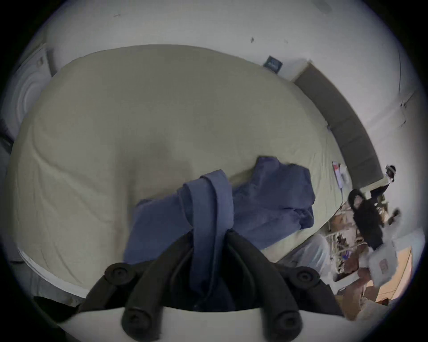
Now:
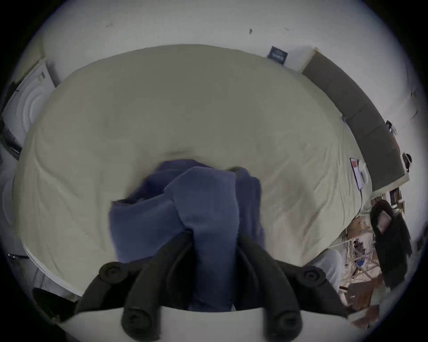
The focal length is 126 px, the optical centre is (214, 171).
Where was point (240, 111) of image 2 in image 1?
[243, 123]
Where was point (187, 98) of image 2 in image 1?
[199, 106]
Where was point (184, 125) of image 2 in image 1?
[201, 133]
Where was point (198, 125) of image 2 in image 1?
[212, 133]
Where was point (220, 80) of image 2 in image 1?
[225, 90]
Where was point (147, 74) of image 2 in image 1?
[156, 76]
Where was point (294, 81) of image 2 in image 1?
[286, 91]
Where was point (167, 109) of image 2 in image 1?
[183, 115]
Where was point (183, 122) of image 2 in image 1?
[199, 129]
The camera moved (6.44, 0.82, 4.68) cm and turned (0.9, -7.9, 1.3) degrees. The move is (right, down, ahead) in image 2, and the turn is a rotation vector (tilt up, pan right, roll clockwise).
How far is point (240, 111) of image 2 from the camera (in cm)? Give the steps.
Match in image 1: (243, 123)
Lens distortion: too large to triangulate
Estimated depth ≈ 28.2 cm
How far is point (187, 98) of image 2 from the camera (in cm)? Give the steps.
Match in image 1: (199, 106)
Lens distortion: too large to triangulate
Estimated depth ≈ 26.8 cm
